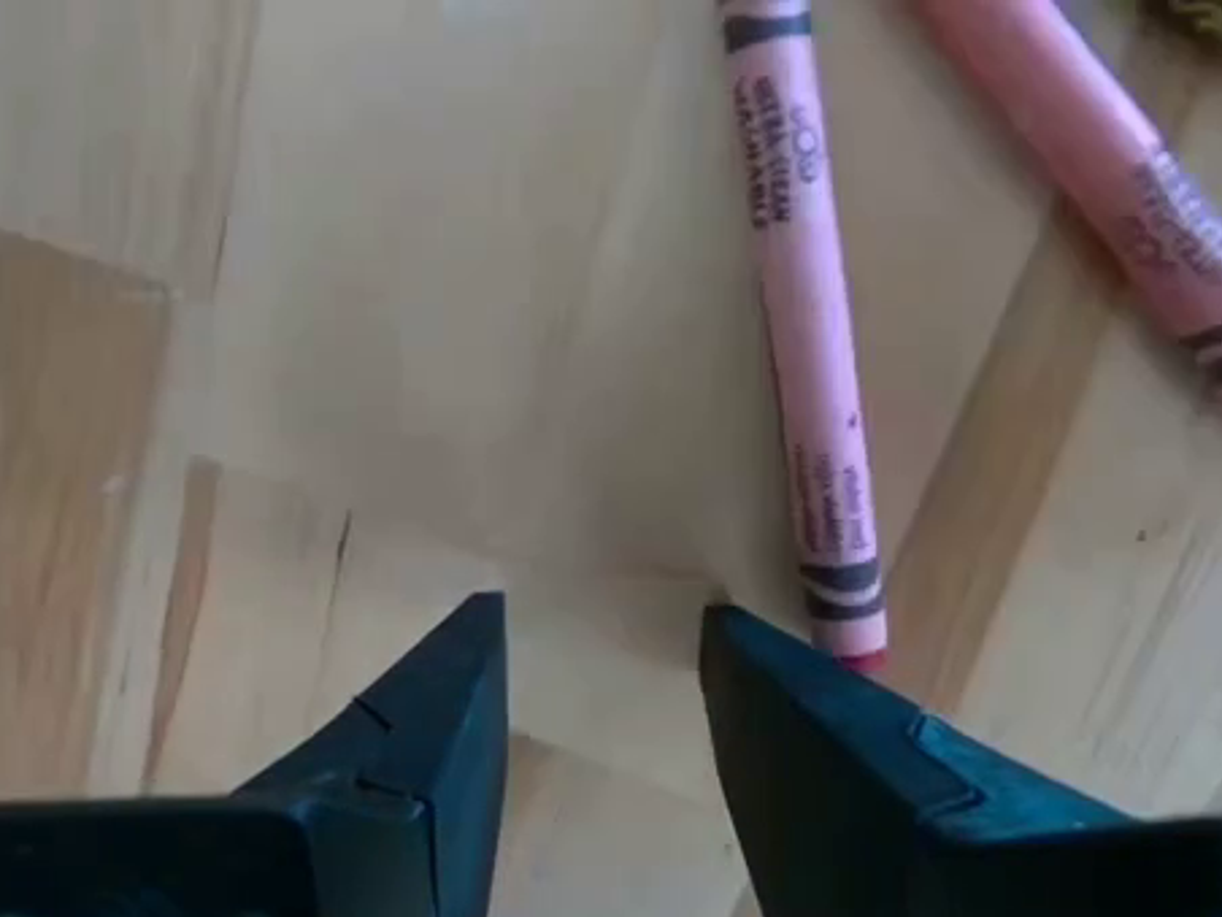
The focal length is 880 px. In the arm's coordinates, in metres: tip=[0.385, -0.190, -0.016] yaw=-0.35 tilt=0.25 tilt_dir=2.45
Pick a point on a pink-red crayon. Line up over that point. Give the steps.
Pink-red crayon: at (801, 353)
Going straight down, the gripper lands at: (633, 632)
Error right in the picture ~ 0.017 m
Error up in the picture ~ 0.035 m
Picture right, in the arm's axes = (cos(yaw), sin(yaw)) = (cos(-0.35), sin(-0.35)) = (0.939, -0.343)
Picture up, in the arm's axes = (-sin(yaw), cos(yaw)) = (0.343, 0.939)
Move = error right * picture right + error up * picture up = 0.017 * (0.939, -0.343) + 0.035 * (0.343, 0.939) = (0.028, 0.027) m
Goal = tip + move = (0.385, -0.190) + (0.028, 0.027) = (0.413, -0.163) m
Length of the move = sqrt(0.028**2 + 0.027**2) = 0.039 m
Lined up before moving (within 0.02 m)? 0.039 >= 0.02, so no
